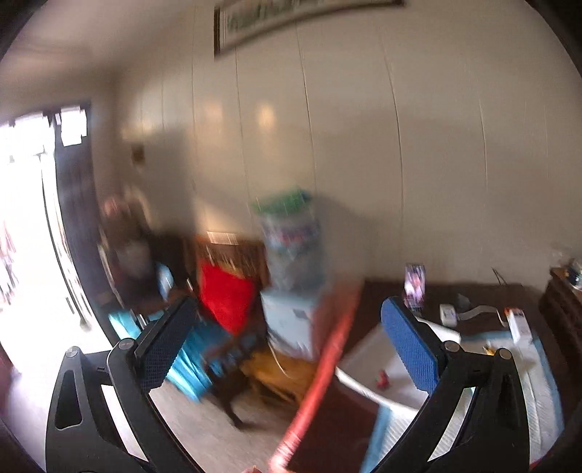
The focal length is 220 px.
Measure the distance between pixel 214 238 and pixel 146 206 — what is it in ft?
3.243

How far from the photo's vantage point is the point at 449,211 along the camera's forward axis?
767mm

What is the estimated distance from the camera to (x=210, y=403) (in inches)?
40.91

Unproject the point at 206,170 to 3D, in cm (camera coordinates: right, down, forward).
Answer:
(-51.8, -42.2, 130.5)

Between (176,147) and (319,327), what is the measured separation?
1.487 meters

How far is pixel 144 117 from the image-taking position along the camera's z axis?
4.903 feet

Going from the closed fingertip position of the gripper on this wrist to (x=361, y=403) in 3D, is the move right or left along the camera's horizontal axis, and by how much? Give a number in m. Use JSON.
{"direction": "right", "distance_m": 0.171}

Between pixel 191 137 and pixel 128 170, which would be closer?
pixel 191 137

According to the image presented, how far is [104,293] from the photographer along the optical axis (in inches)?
68.15

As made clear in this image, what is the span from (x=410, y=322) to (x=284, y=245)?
792 millimetres

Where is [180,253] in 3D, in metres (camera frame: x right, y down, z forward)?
(-0.803, 0.118, 1.532)

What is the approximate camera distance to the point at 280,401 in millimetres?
937

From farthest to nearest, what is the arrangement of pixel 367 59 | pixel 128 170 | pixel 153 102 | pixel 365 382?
1. pixel 128 170
2. pixel 153 102
3. pixel 367 59
4. pixel 365 382

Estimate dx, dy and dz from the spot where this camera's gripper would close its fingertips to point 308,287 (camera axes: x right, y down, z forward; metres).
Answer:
(0.085, 0.178, 0.805)

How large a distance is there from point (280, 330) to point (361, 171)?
32.18 inches

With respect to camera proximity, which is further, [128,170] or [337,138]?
[128,170]

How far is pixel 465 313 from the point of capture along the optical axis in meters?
0.599

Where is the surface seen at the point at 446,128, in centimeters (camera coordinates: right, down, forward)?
(64.7, -44.9, 66.9)

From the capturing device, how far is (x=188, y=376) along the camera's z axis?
85.0cm

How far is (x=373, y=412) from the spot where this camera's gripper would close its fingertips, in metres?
0.476

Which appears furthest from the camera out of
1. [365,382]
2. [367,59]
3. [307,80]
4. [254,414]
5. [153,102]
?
[153,102]

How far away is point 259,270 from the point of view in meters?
1.215

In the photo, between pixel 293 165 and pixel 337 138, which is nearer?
pixel 337 138

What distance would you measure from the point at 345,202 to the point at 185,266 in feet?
3.983

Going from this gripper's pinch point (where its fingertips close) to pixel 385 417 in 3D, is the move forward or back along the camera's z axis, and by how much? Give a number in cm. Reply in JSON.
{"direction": "forward", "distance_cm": 21.6}

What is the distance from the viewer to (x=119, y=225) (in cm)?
179.2

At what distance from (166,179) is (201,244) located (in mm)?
642
